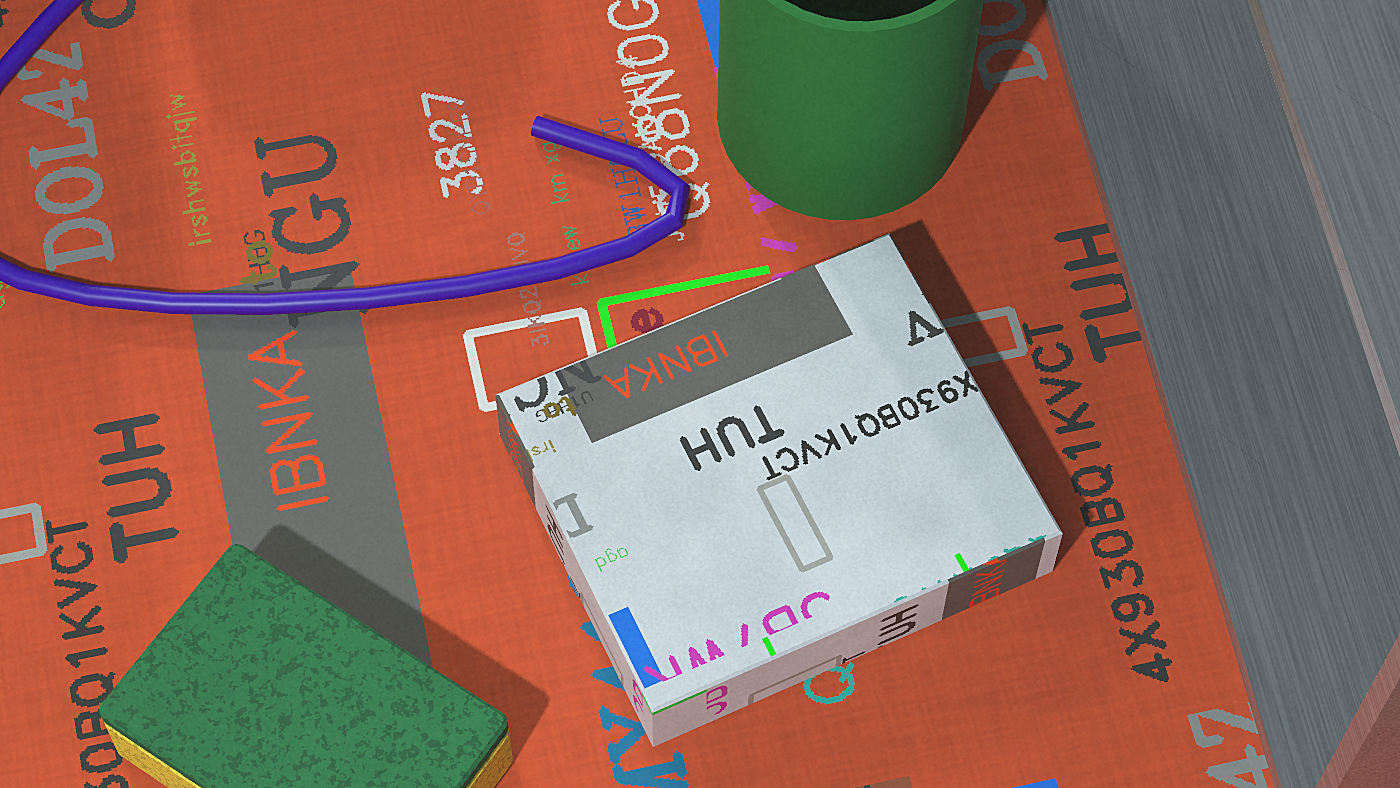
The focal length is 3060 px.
Prompt: From the camera, how far is the box near (775, 487)?
Response: 78.2 cm.

Prompt: distance camera the sponge near (294, 697)
Response: 75.1 cm.

Prompt: How do the spot at pixel (1290, 61) and the spot at pixel (879, 269) compare, which is closer to the camera?
Response: The spot at pixel (1290, 61).

